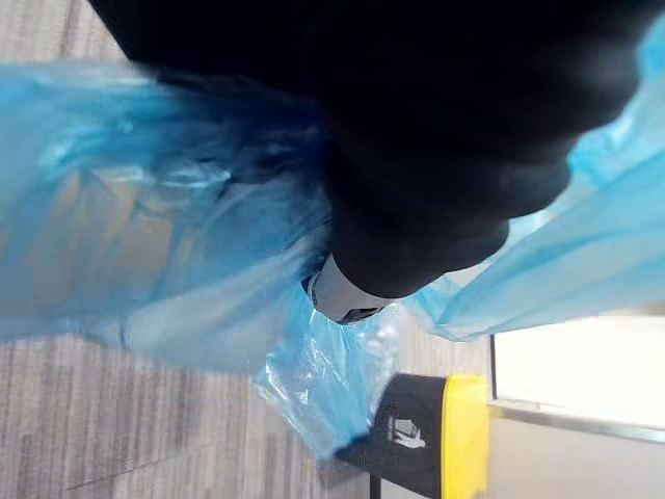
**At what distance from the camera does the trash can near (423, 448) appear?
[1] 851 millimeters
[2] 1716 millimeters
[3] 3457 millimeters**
1

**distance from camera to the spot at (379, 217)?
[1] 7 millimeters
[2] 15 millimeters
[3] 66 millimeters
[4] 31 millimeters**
3

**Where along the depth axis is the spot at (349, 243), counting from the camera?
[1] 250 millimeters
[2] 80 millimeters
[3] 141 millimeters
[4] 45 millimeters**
2

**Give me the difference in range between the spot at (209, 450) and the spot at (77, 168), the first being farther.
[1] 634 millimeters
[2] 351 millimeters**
1

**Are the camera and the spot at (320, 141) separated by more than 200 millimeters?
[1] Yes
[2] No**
2

